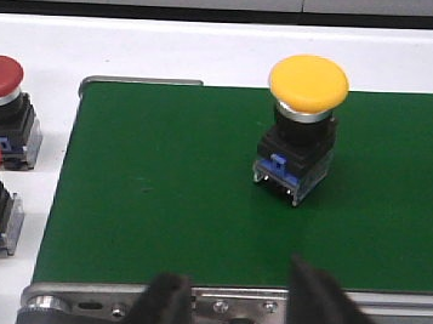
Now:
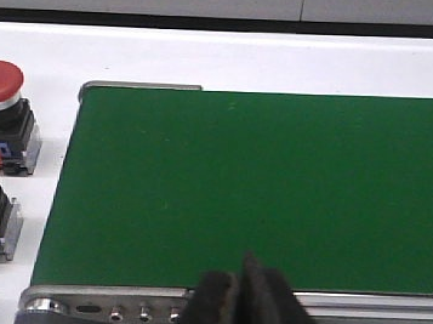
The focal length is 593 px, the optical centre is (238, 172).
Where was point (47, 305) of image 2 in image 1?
[49, 302]
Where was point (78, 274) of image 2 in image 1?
[79, 272]
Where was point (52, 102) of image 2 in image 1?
[52, 96]
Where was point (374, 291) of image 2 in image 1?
[375, 289]
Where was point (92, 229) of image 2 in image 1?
[94, 226]
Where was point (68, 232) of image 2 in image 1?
[69, 229]
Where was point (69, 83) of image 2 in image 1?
[69, 76]
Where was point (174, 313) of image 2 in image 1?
hidden
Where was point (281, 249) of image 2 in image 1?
[283, 246]
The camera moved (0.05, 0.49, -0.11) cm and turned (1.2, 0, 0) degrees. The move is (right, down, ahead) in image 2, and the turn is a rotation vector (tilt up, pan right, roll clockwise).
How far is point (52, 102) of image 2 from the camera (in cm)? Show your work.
Match in image 1: (52, 96)
Lens distortion: small
Corrected for the turn = (52, 96) rotated by (-1.2, 0, 0) degrees = (52, 109)
Parallax in y = 109 - 102 = 7 px, too small to triangulate
Depth by eye ≈ 47.5 cm
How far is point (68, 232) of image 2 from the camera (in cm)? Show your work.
Match in image 1: (69, 229)
Lens distortion: small
Corrected for the turn = (69, 229) rotated by (-1.2, 0, 0) degrees = (69, 242)
Parallax in y = 242 - 232 = 10 px
Pixels from centre = 242 - 172 = 70 px
Depth = (focal length * move down - pixels from centre * move ahead) / parallax = (593 * 0.49 - 70 * (-0.11)) / 10 = (290.57 - (-7.7)) / 10 = 298.27 / 10 = 29.8 cm
